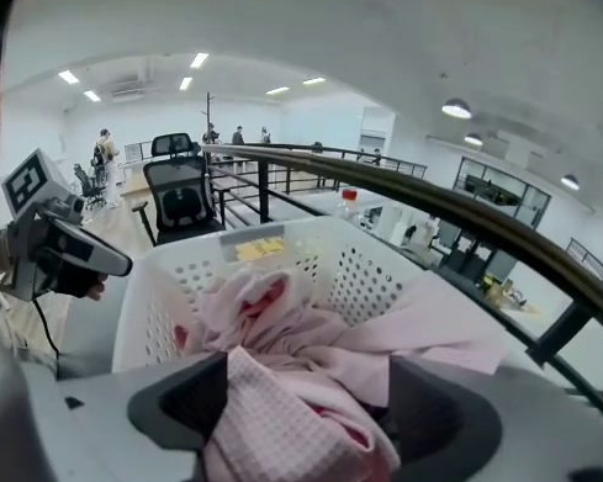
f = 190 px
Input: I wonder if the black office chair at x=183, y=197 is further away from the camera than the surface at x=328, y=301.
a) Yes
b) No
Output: a) Yes
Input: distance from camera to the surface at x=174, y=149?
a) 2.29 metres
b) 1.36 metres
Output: b) 1.36 metres
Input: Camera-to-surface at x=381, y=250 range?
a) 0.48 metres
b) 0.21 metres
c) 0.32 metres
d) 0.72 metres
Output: b) 0.21 metres
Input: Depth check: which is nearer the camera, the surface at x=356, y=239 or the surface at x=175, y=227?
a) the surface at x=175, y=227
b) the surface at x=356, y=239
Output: b) the surface at x=356, y=239
